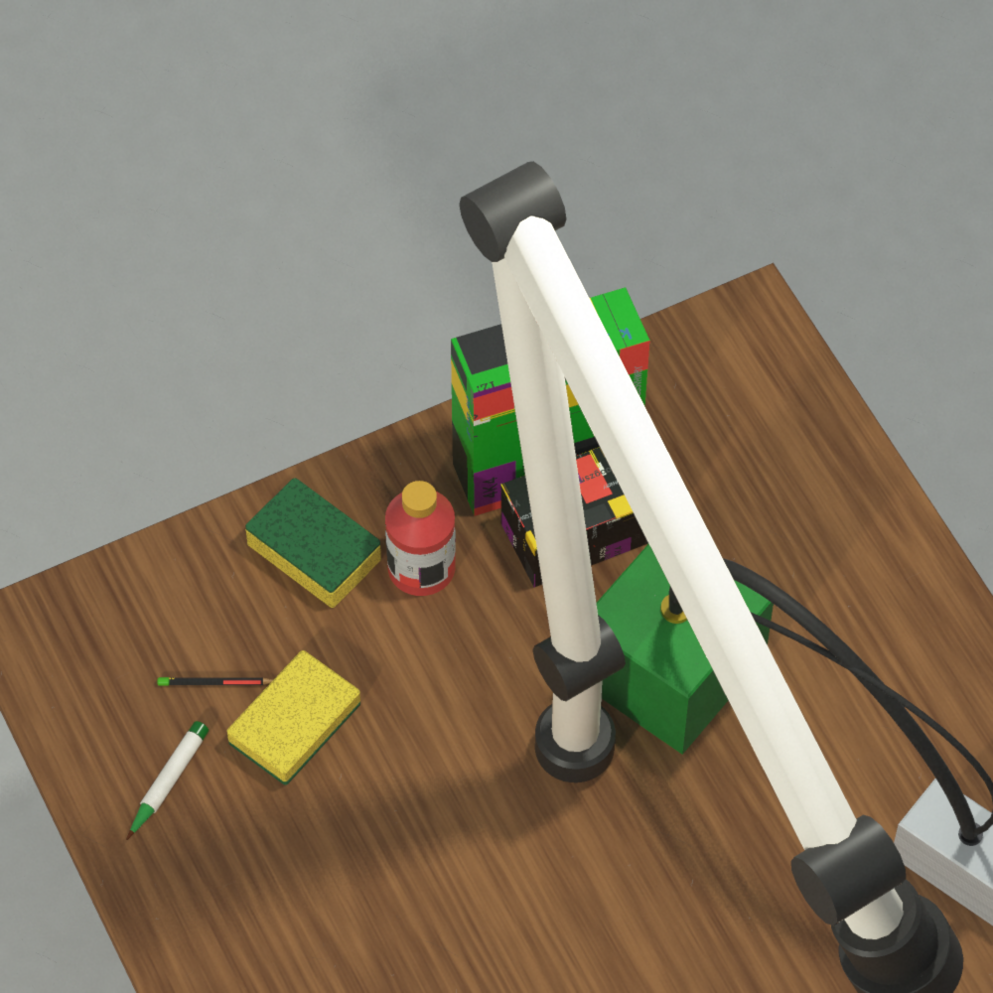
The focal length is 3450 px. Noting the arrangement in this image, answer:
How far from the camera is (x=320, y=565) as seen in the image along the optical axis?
307.0cm

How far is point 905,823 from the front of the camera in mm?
2907

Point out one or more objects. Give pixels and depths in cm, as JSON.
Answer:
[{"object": "bottle", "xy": [420, 540], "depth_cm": 301.7}]

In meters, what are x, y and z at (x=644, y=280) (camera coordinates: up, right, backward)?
(0.263, 0.181, -4.198)

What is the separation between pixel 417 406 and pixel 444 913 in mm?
1257

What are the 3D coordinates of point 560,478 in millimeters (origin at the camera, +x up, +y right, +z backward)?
(14, 50, -2669)

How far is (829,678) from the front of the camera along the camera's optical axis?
10.013ft

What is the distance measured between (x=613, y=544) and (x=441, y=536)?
0.169 m

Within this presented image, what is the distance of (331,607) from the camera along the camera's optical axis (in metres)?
3.085

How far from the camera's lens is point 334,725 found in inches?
118.47

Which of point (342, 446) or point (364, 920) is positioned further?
point (342, 446)

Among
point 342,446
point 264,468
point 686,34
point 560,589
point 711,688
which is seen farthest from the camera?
point 686,34

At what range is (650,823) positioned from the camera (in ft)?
9.775

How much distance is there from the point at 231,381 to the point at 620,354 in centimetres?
121.0

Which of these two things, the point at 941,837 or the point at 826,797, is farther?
the point at 941,837

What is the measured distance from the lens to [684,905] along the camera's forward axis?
2940mm

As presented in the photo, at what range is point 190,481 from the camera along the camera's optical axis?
13.288 ft

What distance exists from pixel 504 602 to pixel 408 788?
20.3 cm
